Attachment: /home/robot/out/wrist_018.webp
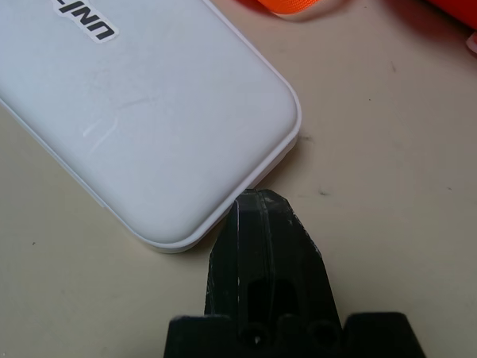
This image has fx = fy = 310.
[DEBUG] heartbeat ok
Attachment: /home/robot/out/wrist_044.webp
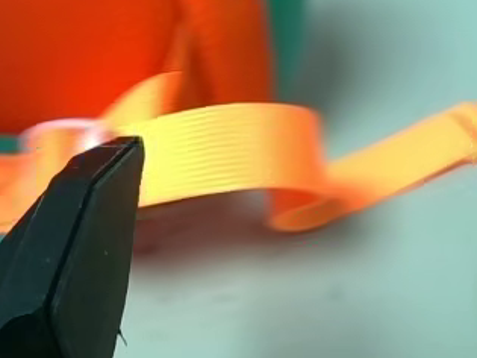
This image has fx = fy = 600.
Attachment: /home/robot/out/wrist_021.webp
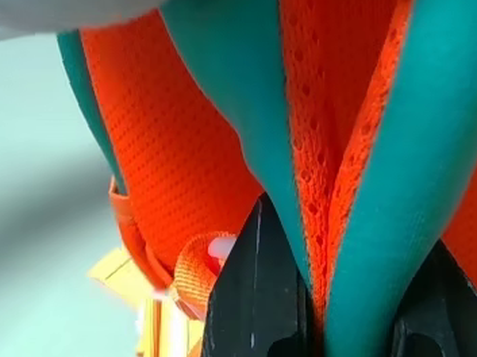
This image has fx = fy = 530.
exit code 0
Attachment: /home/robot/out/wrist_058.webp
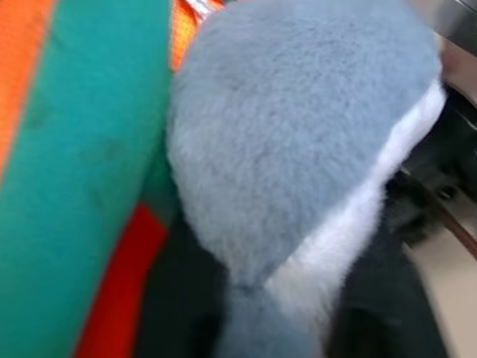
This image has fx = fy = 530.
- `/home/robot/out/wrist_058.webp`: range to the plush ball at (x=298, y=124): 97 millimetres
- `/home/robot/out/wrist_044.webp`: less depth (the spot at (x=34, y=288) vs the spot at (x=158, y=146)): the spot at (x=34, y=288)
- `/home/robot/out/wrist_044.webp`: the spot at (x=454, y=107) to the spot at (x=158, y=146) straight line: 138 millimetres
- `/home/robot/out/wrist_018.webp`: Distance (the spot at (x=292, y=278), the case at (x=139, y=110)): 90 millimetres
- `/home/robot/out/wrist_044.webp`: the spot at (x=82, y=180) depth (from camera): 101 millimetres
